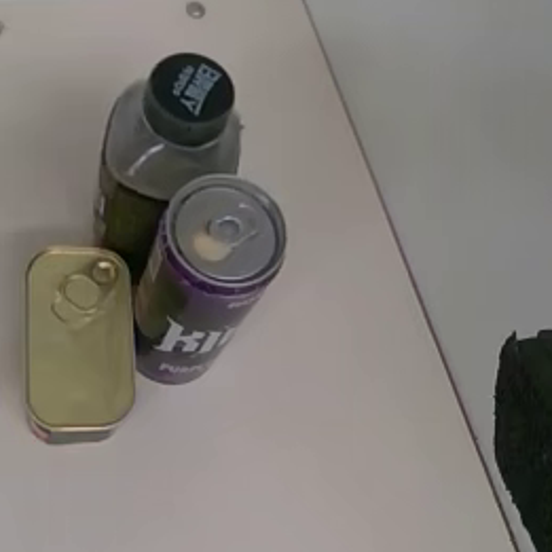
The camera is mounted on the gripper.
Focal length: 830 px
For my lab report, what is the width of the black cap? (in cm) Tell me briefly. Something like 4.0 cm.
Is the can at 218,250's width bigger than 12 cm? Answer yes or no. No.
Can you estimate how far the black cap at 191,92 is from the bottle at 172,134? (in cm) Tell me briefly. That's roughly 2.0 cm.
